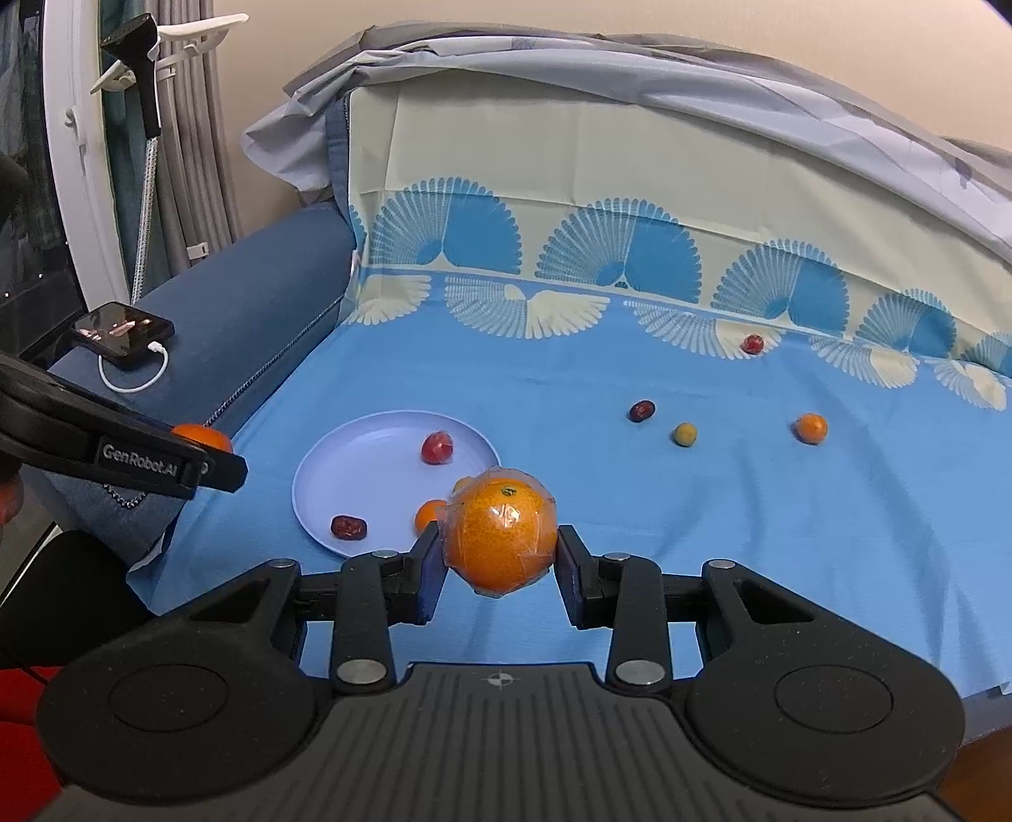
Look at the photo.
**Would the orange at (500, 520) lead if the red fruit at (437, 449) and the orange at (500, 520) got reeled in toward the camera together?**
yes

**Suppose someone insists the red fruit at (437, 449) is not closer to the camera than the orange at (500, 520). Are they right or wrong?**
right

